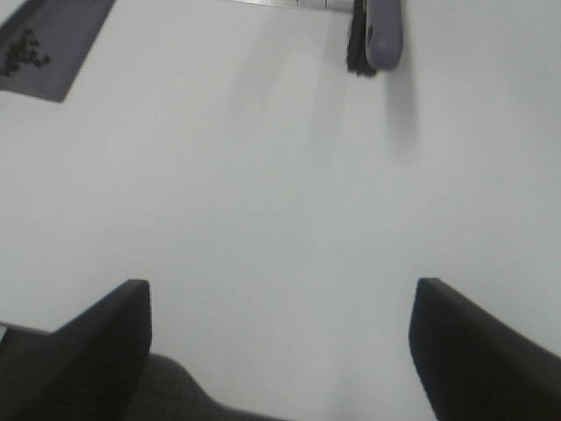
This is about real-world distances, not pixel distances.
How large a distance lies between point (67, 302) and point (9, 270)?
60 mm

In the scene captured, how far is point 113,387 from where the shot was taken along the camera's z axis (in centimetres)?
9.5

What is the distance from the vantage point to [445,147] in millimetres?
443

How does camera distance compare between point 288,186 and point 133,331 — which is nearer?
point 133,331

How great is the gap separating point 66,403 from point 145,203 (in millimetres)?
340

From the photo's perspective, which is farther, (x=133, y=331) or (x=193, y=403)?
(x=193, y=403)

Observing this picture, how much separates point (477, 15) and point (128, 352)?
1.977ft

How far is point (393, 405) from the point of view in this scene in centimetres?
31.2

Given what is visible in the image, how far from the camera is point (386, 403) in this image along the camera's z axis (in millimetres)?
313

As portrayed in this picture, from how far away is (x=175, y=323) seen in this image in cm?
34.3

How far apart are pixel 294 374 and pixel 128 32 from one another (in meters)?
0.434

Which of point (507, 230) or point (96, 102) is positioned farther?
point (96, 102)

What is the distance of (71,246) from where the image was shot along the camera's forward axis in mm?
377

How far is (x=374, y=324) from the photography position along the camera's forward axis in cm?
34.3

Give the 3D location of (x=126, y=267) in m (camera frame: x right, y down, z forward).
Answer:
(-0.128, 0.060, 0.367)

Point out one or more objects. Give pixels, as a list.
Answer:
- brush (377, 36)

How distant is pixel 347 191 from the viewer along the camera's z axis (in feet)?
1.352

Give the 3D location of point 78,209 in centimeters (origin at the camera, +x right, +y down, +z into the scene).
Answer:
(-18.2, 1.2, 39.7)
